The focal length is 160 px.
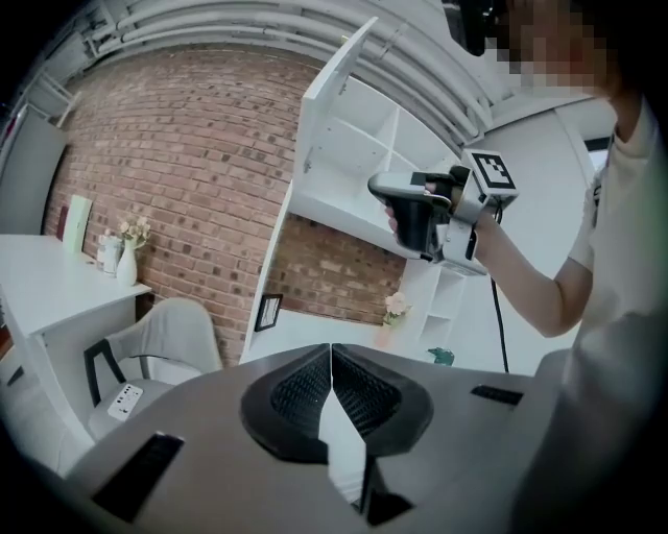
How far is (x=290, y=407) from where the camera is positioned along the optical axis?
63 millimetres

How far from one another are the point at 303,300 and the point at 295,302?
0.125ft

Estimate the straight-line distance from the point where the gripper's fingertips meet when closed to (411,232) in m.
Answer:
0.176

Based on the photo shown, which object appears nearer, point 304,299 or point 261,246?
point 261,246

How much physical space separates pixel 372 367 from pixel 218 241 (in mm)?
789

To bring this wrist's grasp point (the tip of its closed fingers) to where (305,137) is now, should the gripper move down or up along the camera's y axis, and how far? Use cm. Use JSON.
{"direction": "up", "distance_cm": 28.0}

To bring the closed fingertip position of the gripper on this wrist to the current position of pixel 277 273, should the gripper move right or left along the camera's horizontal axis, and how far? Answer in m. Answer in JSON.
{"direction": "left", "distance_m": 0.265}

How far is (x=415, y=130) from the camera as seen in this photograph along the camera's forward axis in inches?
23.78

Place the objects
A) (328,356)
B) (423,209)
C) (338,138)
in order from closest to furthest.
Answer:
1. (328,356)
2. (423,209)
3. (338,138)

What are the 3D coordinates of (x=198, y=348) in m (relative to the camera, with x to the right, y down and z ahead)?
(-0.523, 0.323, 0.472)

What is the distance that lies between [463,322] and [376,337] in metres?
0.499

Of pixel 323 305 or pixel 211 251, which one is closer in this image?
pixel 211 251

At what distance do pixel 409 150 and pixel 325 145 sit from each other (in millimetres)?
547

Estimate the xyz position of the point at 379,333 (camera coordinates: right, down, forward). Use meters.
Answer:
(0.256, 0.352, 0.784)

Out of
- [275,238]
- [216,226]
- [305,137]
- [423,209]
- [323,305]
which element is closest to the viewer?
[423,209]

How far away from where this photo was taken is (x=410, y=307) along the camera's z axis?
69.2 cm

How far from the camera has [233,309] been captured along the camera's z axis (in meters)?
0.675

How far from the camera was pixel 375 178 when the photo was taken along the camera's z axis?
7.37 inches

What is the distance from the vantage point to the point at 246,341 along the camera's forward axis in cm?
41.7

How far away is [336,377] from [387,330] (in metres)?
0.770

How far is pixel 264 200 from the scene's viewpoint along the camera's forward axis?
26.57 inches

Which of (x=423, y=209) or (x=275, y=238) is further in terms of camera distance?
(x=275, y=238)

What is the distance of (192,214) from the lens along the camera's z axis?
0.571 m

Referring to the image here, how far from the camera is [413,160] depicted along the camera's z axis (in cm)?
81.2

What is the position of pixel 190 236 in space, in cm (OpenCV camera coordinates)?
(-65.0, -14.4, 57.9)

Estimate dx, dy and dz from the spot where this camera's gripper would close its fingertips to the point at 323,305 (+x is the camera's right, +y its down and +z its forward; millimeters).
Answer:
(-51, 146, 706)

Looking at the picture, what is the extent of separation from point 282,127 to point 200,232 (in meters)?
0.673
